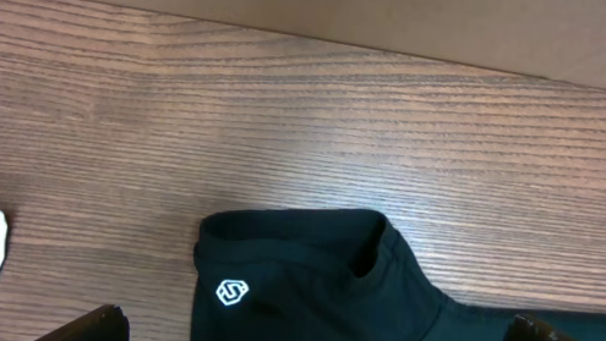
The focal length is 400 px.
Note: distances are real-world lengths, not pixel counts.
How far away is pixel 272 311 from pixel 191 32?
0.196m

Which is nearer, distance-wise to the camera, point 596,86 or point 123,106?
point 123,106

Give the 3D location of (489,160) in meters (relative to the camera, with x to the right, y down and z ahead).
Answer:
(0.134, -0.007, 0.280)

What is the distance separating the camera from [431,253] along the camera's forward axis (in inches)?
10.46

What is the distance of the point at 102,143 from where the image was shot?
26.4 centimetres

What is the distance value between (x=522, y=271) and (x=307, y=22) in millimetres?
225

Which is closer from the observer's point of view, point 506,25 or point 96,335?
point 96,335

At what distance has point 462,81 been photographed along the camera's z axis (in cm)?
28.9

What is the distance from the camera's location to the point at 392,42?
27.2 cm

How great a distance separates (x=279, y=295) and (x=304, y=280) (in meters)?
0.018

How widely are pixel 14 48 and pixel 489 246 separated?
1.138ft

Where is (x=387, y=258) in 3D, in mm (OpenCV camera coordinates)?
(55, 57, 254)

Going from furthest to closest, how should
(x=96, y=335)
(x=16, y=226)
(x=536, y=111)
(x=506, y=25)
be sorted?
(x=536, y=111) > (x=16, y=226) > (x=506, y=25) > (x=96, y=335)

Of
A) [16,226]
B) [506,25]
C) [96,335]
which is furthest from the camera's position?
[16,226]

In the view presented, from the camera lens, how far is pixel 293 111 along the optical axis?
277 millimetres

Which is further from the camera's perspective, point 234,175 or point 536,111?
point 536,111

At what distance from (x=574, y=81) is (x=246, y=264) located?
27.4 cm

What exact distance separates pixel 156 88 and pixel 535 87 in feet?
0.898

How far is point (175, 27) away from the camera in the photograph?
0.924 feet

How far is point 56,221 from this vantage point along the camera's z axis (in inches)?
9.99

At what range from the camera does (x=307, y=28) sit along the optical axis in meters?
0.274

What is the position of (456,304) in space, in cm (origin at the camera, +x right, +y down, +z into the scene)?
(10.3, 9.0, 25.8)

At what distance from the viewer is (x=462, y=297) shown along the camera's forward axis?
0.859 feet
